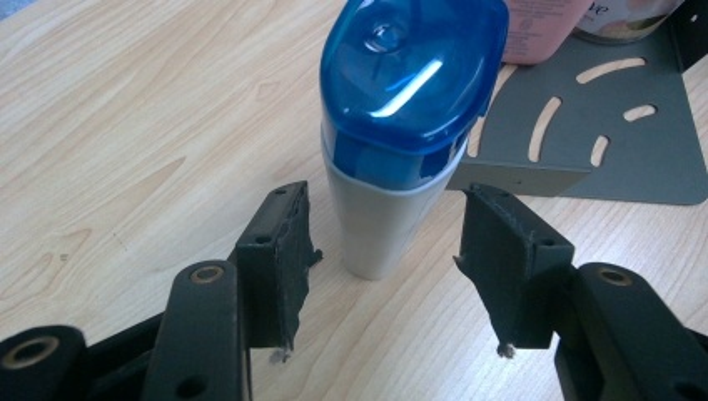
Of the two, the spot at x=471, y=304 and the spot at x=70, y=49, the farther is the spot at x=70, y=49.
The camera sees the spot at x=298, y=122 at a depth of 0.250 m.
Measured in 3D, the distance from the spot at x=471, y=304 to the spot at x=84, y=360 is 0.193 m.
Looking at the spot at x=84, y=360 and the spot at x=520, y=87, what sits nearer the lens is the spot at x=84, y=360.
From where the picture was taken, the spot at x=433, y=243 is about 0.222 m away.
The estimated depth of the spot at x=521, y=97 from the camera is 0.255 m.
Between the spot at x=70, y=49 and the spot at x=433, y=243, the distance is 0.301 m.
